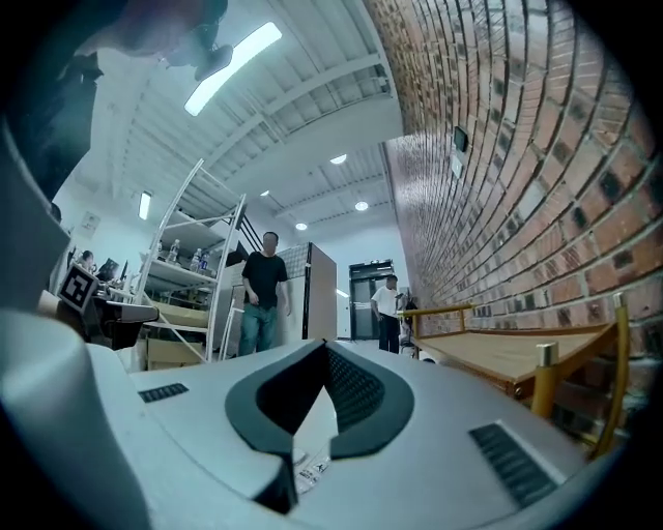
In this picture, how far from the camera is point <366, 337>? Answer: 542.6 cm
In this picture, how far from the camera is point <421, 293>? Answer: 267.3 cm
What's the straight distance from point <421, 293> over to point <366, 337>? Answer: 356.1 cm
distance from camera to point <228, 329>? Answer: 115.9 cm
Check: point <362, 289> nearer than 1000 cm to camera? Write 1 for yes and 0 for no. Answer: 1
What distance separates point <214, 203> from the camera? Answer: 143.6 cm
